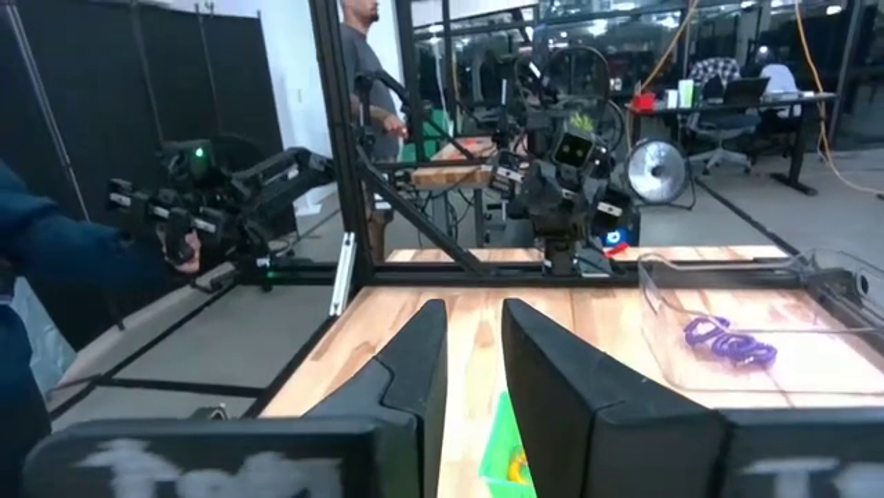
**Question:** what's the forward distance to the green tray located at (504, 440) from the fingertips along the gripper's axis
Reply in plain English.
**Answer:** It's 230 mm.

**Question:** How far across, left or right, is the green tray from the jaws? Reply in plain English.
**Answer:** Something like 49 mm to the right.

**Question:** In the tool frame, what's the up-or-down component of the offset to the green tray from the tool axis? Reply in plain English.
**Answer:** The green tray is 259 mm down.

